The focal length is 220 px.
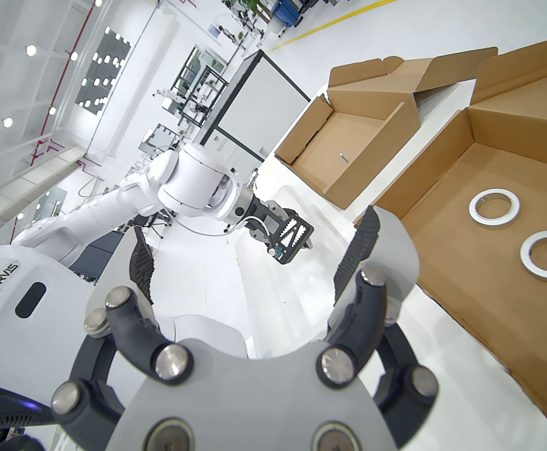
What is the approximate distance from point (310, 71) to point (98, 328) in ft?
11.317

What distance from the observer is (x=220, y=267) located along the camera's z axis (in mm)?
2221

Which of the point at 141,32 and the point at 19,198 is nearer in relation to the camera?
the point at 19,198

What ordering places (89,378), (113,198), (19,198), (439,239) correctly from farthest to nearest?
(19,198)
(113,198)
(439,239)
(89,378)

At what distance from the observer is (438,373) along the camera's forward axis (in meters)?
0.248

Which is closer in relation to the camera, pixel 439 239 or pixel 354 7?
pixel 439 239

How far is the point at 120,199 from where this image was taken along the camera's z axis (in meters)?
0.410

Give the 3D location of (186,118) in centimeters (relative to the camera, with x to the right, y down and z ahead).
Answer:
(-175.8, -211.2, 409.8)

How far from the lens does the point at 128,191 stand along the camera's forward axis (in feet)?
1.333

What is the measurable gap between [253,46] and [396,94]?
556.1 cm

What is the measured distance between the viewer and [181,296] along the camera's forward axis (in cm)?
265.3

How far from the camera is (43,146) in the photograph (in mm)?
4322

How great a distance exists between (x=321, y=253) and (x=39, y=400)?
510 millimetres

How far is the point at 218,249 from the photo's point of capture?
2418mm

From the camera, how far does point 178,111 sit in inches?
166.90

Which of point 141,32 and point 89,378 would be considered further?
point 141,32

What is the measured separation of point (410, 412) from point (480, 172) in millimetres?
361

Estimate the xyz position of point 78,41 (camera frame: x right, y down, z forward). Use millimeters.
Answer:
(-3917, -3714, 3648)

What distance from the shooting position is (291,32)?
4.279 meters

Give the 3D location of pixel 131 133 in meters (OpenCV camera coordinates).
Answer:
(-3.427, -2.191, 4.843)

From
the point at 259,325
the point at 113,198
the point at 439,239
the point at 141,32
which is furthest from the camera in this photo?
the point at 141,32

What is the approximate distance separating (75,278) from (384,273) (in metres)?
0.553

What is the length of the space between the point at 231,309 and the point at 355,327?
1.853 meters
